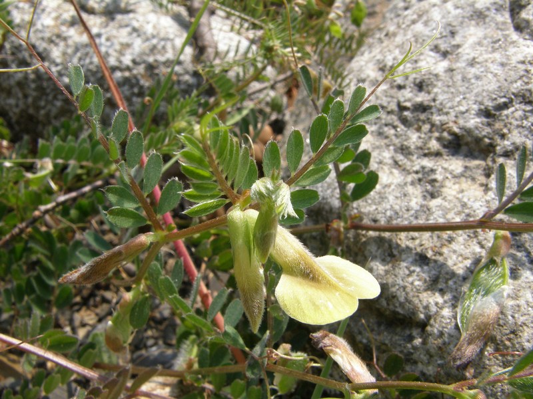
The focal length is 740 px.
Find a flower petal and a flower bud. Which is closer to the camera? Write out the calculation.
Flower petal: at (316, 281), depth: about 12.5 cm
Flower bud: at (482, 302), depth: about 14.5 cm
Depths: 12.5 < 14.5
Closer to the camera: flower petal
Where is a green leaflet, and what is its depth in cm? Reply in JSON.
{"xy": [294, 150], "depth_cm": 13.6}
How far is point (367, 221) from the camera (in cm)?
17.3
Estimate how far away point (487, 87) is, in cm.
17.1
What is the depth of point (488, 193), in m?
0.162
